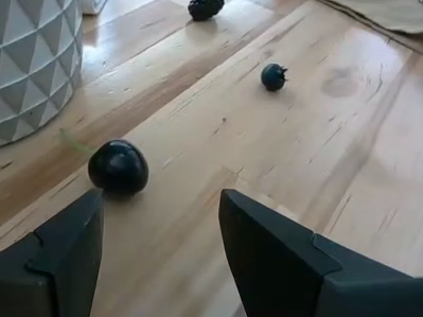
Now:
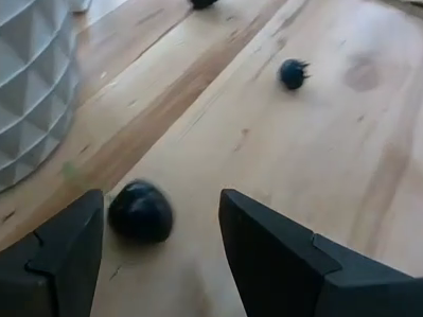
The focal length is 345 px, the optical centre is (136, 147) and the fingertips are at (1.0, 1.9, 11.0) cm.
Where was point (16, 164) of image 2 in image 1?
[18, 120]
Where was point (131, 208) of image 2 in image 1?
[111, 161]
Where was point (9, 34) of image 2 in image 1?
[23, 0]
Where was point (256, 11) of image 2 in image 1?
[249, 26]
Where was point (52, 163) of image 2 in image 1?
[50, 128]
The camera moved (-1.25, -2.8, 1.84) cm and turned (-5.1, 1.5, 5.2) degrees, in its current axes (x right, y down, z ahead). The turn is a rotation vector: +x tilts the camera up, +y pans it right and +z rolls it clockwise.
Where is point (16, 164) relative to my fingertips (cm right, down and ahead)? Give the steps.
Match in image 1: (18, 120)
Lens distortion: small
Without the rotation = (18, 120) rotated by (5.1, -1.5, -5.2) degrees = (3, 100)
Disparity in y = 100 − 164 = -64 px
Pixels from centre = 100 − 147 = -47 px
Depth = (focal length × move down − pixels from centre × move ahead) ÷ disparity = (345 × (-2.8) − (-47) × 1.84) ÷ (-64) = (-966 − (-86.48)) ÷ (-64) = -879.52 ÷ (-64) = 13.7 cm
Right of the camera = (x − centre x) × depth ÷ focal length = (16 − 136) × 13.7 ÷ 345 = -4.8 cm
Down from the camera = (y − centre y) × depth ÷ focal length = (164 − 147) × 13.7 ÷ 345 = 0.7 cm
Offset = (right, down, depth) − fingertips = (-4.8, 0.7, 13.7) − (1.0, 1.9, 11.0) = (-5.8, -1.2, 2.7) cm
Between the fingers? no
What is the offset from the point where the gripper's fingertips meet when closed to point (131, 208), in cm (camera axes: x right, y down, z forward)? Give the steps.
Match in image 1: (111, 161)
Lens distortion: small
Without the rotation = (111, 161) rotated by (5.1, -1.5, -5.2) degrees = (102, 133)
Disparity in y = 133 − 208 = -75 px
Pixels from centre = 133 − 147 = -14 px
Depth = (focal length × move down − pixels from centre × move ahead) ÷ disparity = (345 × (-2.8) − (-14) × 1.84) ÷ (-75) = (-966 − (-25.76)) ÷ (-75) = -940.24 ÷ (-75) = 12.5 cm
Right of the camera = (x − centre x) × depth ÷ focal length = (131 − 136) × 12.5 ÷ 345 = -0.2 cm
Down from the camera = (y − centre y) × depth ÷ focal length = (208 − 147) × 12.5 ÷ 345 = 2.2 cm
Offset = (right, down, depth) − fingertips = (-0.2, 2.2, 12.5) − (1.0, 1.9, 11.0) = (-1.2, 0.3, 1.5) cm
Between the fingers? maybe
